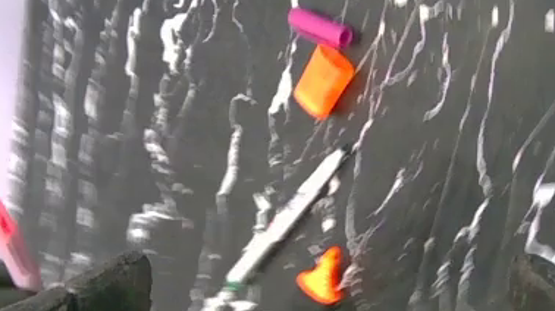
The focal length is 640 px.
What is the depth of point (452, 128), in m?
0.303
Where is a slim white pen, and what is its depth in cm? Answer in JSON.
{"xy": [273, 235], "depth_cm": 38.0}
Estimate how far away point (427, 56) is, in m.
0.311
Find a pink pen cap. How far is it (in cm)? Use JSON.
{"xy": [325, 31], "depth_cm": 34.1}
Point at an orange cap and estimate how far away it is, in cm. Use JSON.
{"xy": [329, 71], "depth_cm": 33.6}
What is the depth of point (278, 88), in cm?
38.3
